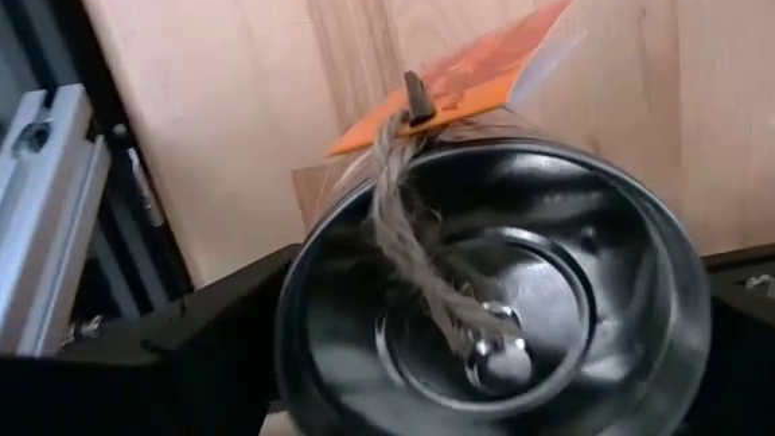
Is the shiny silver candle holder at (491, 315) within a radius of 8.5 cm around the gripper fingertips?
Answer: Yes
